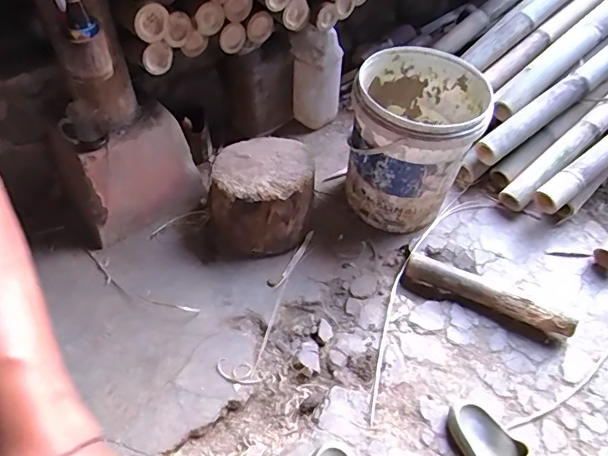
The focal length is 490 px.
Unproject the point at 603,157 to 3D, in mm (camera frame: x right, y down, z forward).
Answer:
(799, -187, 1311)

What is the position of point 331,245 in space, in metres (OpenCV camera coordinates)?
(0.071, 0.044, 1.242)

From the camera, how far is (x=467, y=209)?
4.491 ft

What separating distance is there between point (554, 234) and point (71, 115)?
1.217 m

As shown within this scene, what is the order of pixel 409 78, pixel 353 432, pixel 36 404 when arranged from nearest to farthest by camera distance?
1. pixel 36 404
2. pixel 353 432
3. pixel 409 78

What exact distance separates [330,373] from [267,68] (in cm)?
84.1

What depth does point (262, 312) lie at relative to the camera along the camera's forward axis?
1.120 m

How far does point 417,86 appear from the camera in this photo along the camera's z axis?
1.240m

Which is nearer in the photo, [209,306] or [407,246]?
[209,306]

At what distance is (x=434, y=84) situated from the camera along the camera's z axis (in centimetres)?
121.1

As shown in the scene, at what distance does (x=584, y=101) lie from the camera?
141.8cm

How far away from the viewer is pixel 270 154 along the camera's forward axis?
1189mm

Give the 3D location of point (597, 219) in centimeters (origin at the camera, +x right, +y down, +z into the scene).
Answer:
(84.7, -2.4, 141.7)

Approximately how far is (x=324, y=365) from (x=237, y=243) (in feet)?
1.209

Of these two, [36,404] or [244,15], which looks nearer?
[36,404]

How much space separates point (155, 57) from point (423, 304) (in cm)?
82.4

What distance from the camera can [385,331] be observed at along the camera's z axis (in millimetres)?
1118

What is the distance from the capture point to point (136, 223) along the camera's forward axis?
121.6cm

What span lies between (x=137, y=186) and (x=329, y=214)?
0.491 meters

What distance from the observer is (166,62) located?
105.6 centimetres

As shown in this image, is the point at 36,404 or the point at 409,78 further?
the point at 409,78

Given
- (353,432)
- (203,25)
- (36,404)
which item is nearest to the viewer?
(36,404)

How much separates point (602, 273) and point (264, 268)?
83.9 cm
